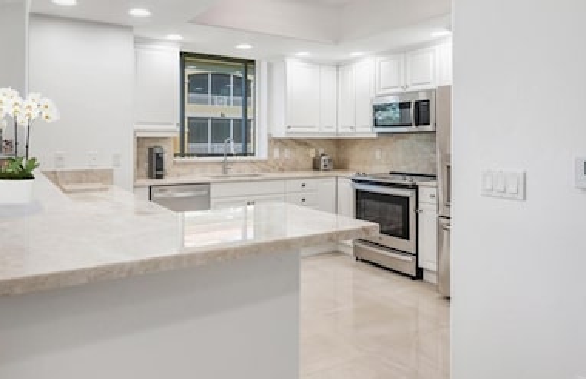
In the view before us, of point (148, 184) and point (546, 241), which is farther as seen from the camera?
point (148, 184)

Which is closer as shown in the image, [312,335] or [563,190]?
[563,190]

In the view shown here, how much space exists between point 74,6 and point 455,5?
242cm

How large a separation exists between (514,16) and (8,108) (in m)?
2.14

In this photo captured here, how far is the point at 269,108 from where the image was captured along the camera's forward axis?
5330 mm

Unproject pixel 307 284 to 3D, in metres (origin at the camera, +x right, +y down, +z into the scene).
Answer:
(0.09, 0.82, 4.08)

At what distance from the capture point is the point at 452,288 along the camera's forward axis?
2.16 m

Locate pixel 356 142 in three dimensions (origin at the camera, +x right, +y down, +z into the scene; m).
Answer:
(0.77, -0.62, 5.79)

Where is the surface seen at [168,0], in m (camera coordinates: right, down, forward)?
(-0.84, -1.28, 2.78)

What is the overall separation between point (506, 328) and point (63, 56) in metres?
3.26

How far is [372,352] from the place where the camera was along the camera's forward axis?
2.91 metres

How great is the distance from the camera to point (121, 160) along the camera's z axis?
3.50 m

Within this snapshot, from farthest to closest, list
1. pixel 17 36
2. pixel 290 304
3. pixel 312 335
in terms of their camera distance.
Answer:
pixel 17 36
pixel 312 335
pixel 290 304

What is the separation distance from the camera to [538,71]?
180cm

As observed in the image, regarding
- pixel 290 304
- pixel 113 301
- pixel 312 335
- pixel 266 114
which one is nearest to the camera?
pixel 113 301

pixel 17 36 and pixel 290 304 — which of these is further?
pixel 17 36

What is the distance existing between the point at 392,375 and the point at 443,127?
2.09 meters

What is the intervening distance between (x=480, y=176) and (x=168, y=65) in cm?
322

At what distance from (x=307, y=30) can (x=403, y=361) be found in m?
2.90

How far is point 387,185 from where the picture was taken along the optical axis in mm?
4580

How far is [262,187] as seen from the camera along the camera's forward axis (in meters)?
4.69

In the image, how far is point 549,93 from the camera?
1775mm

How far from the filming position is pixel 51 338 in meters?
0.96
